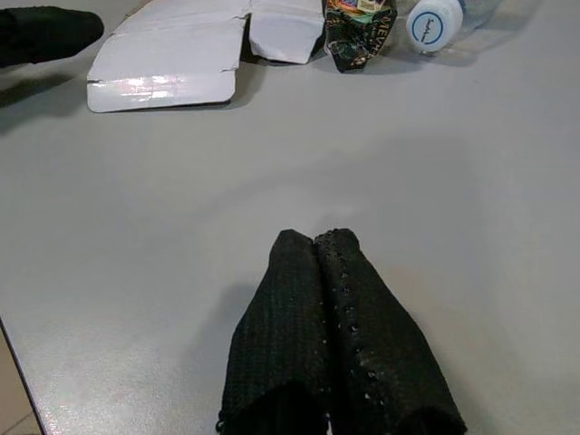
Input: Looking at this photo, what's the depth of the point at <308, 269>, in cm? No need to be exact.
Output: Roughly 8 centimeters from the viewpoint.
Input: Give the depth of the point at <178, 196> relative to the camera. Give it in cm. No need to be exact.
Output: It's roughly 16 centimeters from the lens.
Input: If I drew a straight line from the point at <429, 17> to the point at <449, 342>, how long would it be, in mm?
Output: Close to 181 millimeters.
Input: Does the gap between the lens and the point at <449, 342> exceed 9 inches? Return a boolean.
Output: False
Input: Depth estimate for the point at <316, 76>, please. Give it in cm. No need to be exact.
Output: It's 22 centimeters away.
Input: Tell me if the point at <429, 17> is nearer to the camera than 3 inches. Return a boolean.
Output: False
